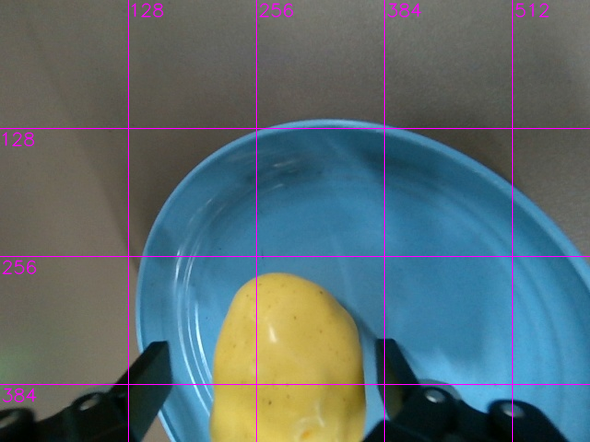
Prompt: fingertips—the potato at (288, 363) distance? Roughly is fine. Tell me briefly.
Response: Right now, the potato at (288, 363) is 0.05 metres from the gripper tips.

